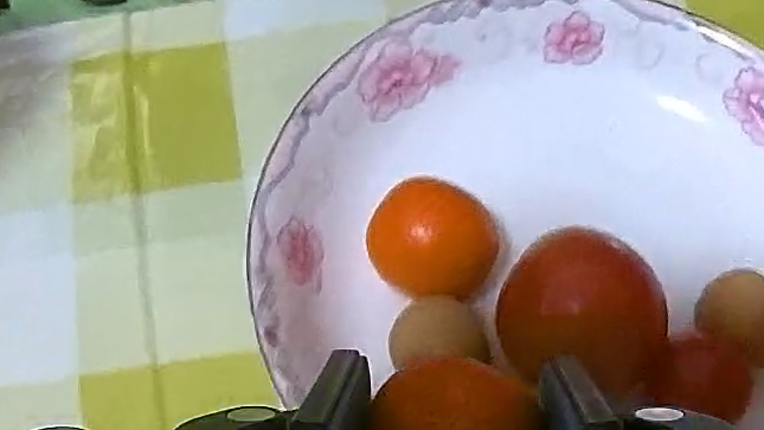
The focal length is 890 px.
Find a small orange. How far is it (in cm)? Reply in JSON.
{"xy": [434, 239], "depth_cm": 22.5}
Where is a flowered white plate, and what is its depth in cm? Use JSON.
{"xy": [571, 106], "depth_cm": 28.3}
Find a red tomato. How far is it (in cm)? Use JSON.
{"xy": [702, 373], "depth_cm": 21.5}
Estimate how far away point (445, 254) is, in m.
0.224
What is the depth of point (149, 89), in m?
0.282
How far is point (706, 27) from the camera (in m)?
0.277
